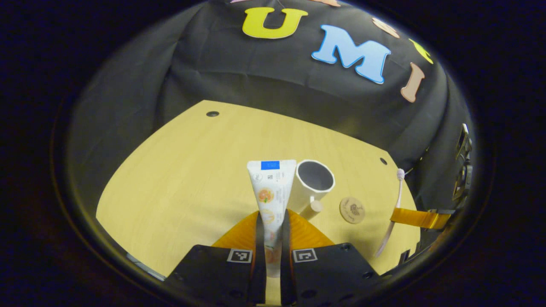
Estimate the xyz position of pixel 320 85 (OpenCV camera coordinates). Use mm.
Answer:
(209, -355, 499)

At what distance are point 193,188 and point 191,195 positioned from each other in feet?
0.06

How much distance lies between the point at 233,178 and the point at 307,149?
0.889ft

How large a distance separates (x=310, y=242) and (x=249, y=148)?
344mm

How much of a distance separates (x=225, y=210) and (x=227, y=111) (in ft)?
1.59

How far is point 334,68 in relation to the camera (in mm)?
421

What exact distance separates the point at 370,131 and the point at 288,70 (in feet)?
1.75

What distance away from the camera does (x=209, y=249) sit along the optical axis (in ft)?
0.20

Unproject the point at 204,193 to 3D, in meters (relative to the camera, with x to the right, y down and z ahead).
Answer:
(-0.148, 0.091, 0.261)

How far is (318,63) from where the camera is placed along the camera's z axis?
0.43 metres

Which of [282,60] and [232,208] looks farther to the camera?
[282,60]

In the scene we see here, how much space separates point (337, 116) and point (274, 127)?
322mm

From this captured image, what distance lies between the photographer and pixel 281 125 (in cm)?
54.9

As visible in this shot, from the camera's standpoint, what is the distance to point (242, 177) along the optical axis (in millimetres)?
313

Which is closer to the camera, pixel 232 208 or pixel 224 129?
pixel 232 208

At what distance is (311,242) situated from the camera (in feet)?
0.25

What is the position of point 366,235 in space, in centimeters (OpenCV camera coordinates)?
(24.4, 23.2, 23.3)

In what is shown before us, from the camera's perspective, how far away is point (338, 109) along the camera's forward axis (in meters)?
0.55

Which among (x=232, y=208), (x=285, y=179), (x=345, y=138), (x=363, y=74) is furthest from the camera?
(x=345, y=138)

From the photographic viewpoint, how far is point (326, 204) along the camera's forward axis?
11.70 inches

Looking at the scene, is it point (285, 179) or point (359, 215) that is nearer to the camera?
point (285, 179)

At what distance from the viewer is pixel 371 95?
452 millimetres

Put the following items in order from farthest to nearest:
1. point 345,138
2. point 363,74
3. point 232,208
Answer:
point 345,138
point 363,74
point 232,208
